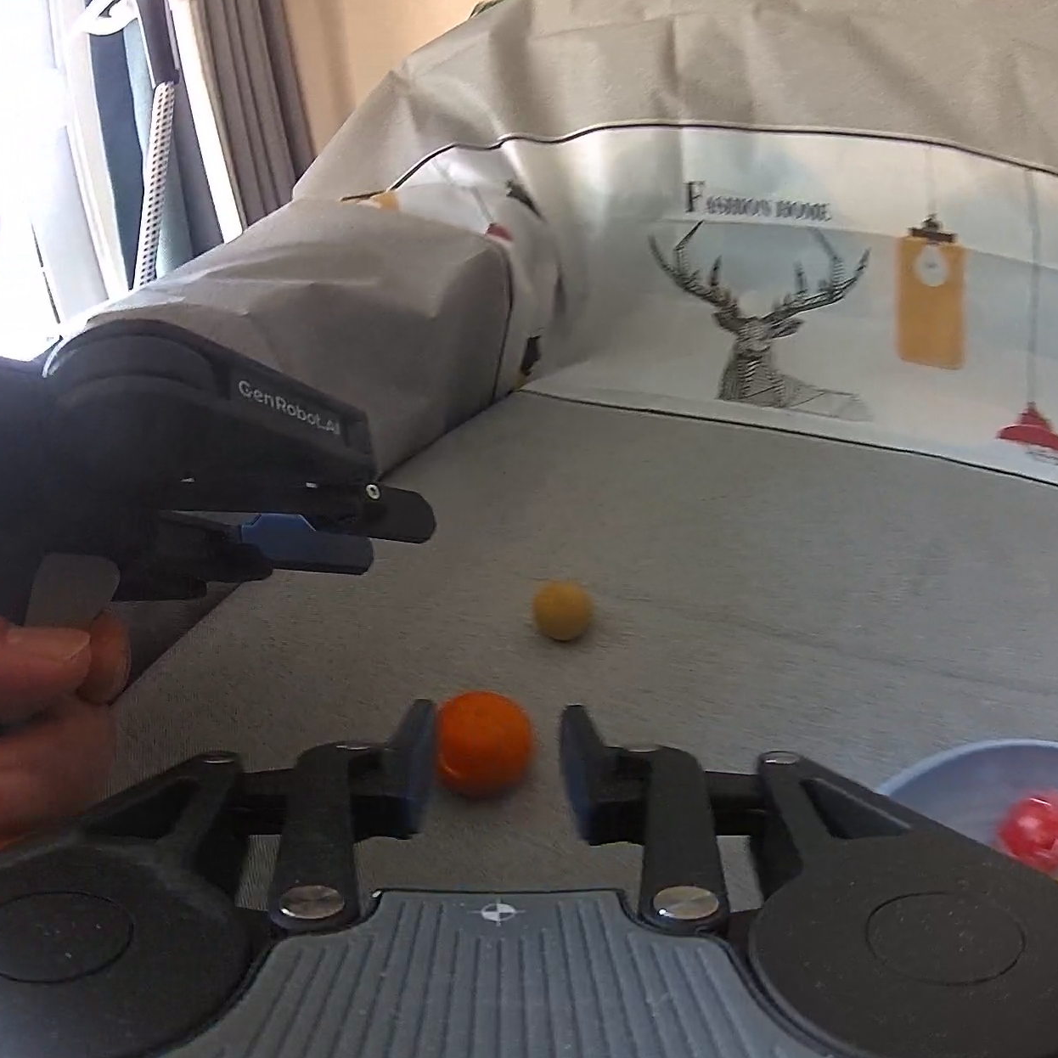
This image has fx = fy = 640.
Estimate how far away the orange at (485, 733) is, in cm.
23.2
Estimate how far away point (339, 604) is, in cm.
31.0
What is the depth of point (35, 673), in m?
0.095
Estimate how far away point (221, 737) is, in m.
0.247
